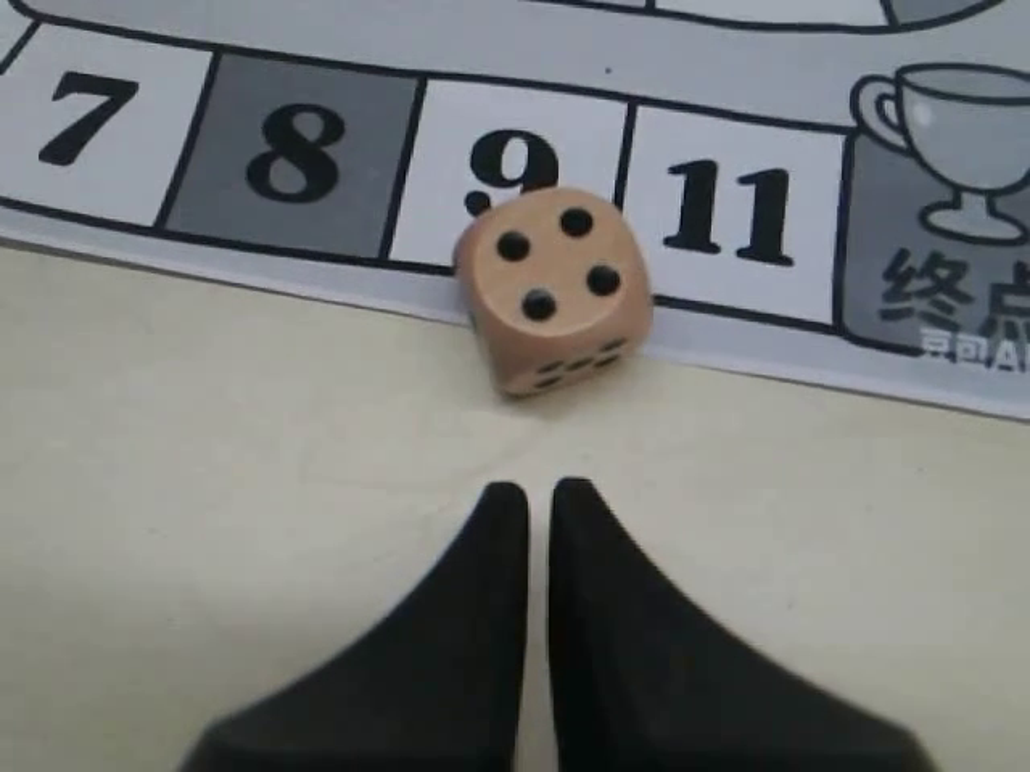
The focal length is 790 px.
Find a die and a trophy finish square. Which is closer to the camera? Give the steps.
Die: at (551, 290), depth ≈ 13.0 cm
Trophy finish square: at (950, 225), depth ≈ 16.4 cm
Depths: 13.0 < 16.4
Answer: die
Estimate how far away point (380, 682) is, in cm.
6.4
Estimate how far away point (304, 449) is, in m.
0.149
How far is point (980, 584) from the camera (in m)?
0.142
